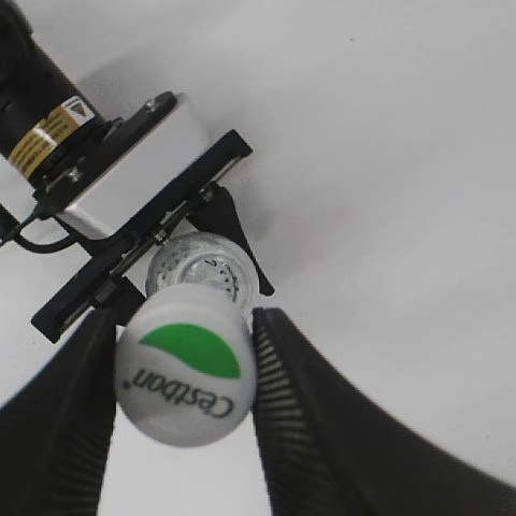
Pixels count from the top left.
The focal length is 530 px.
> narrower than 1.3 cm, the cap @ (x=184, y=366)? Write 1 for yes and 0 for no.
0
